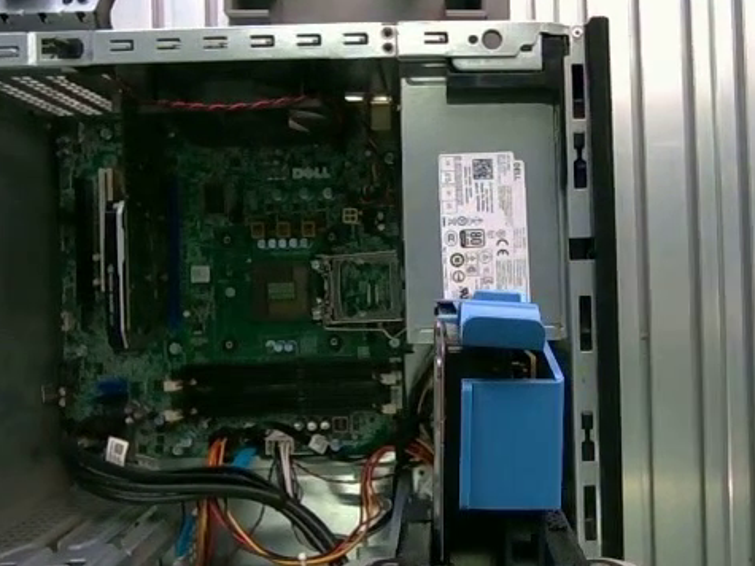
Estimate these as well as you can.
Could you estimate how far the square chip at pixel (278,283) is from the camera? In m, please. About 0.446 m from the camera.
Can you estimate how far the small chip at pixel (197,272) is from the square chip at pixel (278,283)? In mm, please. Close to 59 mm.
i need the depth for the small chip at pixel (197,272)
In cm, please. 44.6 cm from the camera.
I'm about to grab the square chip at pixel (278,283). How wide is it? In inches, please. The square chip at pixel (278,283): about 1.6 in.
